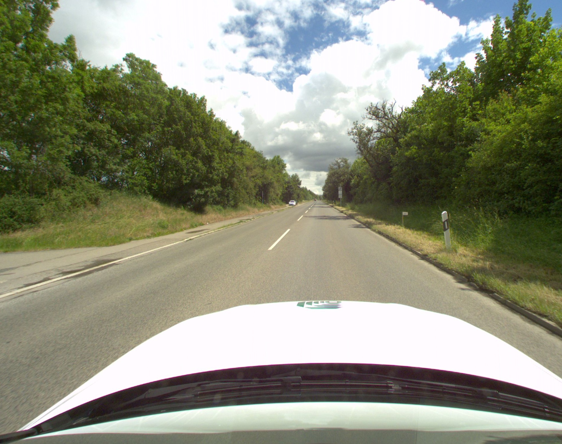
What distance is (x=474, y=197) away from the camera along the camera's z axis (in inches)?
451

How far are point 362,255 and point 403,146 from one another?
555 inches

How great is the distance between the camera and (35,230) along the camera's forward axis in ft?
44.3

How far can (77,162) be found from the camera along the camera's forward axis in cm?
1826

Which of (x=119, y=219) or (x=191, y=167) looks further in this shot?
(x=191, y=167)

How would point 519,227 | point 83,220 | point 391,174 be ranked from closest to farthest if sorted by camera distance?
1. point 519,227
2. point 83,220
3. point 391,174

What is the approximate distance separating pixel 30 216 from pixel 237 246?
10.5 meters

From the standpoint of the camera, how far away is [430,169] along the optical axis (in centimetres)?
1528

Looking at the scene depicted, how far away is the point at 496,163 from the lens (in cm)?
978

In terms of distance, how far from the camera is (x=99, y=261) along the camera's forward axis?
350 inches

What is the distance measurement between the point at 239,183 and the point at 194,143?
11.0m

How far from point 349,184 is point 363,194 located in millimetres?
11689

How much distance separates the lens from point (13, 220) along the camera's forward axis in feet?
43.6

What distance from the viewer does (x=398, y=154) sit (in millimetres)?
20585

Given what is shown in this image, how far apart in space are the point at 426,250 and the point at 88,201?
17269 mm

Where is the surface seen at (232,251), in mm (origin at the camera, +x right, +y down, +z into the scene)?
(-1438, 873, 8840)

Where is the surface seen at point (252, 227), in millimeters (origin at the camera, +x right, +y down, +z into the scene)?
(-1603, 270, 16873)

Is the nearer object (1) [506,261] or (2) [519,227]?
(1) [506,261]

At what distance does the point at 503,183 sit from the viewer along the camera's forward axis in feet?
28.6

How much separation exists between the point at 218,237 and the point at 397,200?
15.3 m

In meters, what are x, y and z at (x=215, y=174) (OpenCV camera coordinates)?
(-5.38, -4.02, 23.79)

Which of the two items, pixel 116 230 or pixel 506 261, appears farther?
pixel 116 230

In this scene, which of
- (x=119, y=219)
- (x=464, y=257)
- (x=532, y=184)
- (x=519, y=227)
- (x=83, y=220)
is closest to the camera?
(x=464, y=257)
